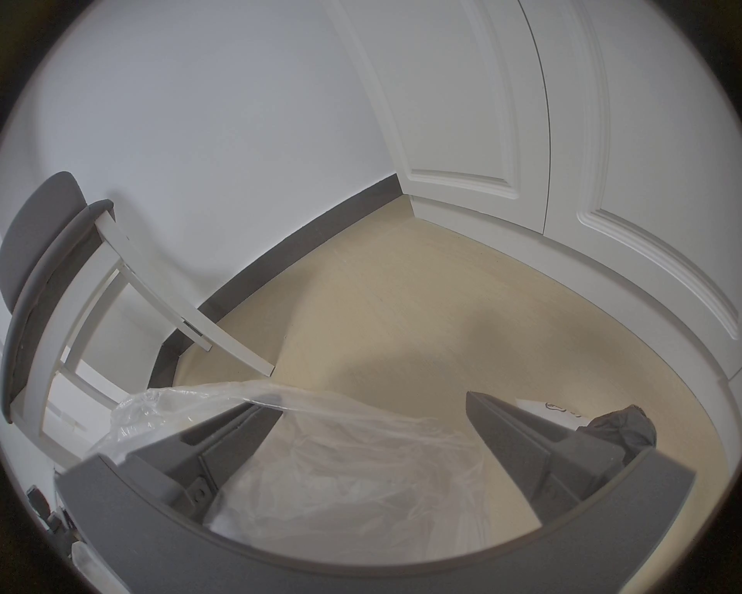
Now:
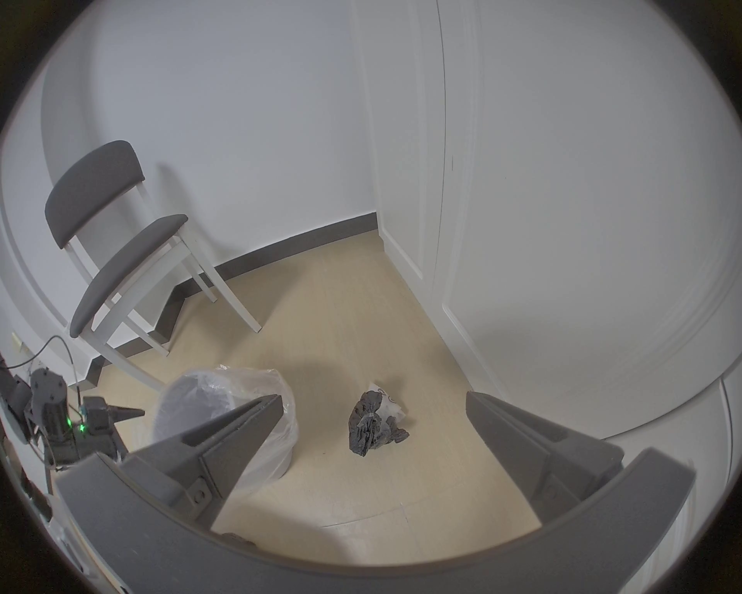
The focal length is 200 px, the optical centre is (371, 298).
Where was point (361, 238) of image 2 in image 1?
[377, 214]
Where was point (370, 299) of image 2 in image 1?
[431, 271]
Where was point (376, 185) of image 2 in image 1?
[385, 117]
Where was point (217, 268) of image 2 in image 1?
[202, 307]
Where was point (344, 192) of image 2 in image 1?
[339, 162]
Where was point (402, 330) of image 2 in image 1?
[507, 295]
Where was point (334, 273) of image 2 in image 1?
[360, 259]
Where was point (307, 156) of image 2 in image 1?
[281, 125]
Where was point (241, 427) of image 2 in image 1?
on the gripper
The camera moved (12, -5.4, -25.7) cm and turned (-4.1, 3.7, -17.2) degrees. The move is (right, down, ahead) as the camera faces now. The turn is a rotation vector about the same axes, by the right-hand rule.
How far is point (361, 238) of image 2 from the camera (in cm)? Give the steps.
Match in image 1: (377, 214)
Lens distortion: small
Corrected for the turn = (377, 214) rotated by (4.1, -3.7, 17.2) degrees = (392, 201)
Disparity in y = 201 - 238 = -37 px
Pixels from centre = 201 - 298 = -97 px
Depth = (focal length * move down - pixels from centre * move ahead) / disparity = (200 * (-5.4) - (-97) * (-25.7)) / (-37) = (-1080 - 2492.9) / (-37) = -3572.9 / (-37) = 96.6 cm
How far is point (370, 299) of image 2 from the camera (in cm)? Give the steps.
Match in image 1: (431, 271)
Lens distortion: small
Corrected for the turn = (431, 271) rotated by (4.1, -3.7, 17.2) degrees = (425, 274)
Disparity in x = 425 - 370 = 55 px
Pixels from centre = 425 - 371 = 54 px
Depth = (focal length * move right - pixels from centre * move ahead) / disparity = (200 * 12 - 54 * (-25.7)) / 55 = (2400 - (-1387.8)) / 55 = 3787.8 / 55 = 68.9 cm
